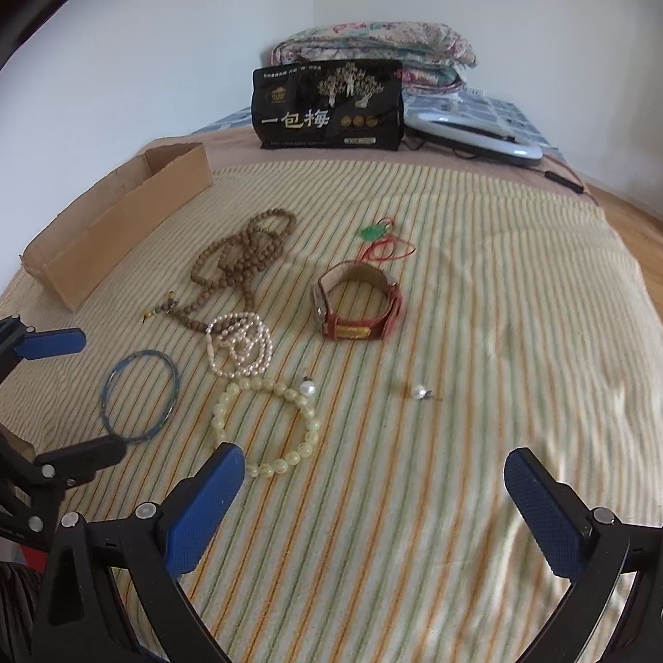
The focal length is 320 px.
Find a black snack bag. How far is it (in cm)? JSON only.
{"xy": [328, 102], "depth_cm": 35.2}
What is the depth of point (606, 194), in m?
1.212
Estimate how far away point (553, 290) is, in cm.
22.7
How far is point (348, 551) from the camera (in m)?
0.127
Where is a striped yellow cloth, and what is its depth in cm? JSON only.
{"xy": [393, 546], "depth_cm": 12.8}
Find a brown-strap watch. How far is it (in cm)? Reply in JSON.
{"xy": [336, 328], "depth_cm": 18.4}
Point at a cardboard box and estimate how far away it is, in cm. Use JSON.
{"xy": [112, 235], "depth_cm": 22.5}
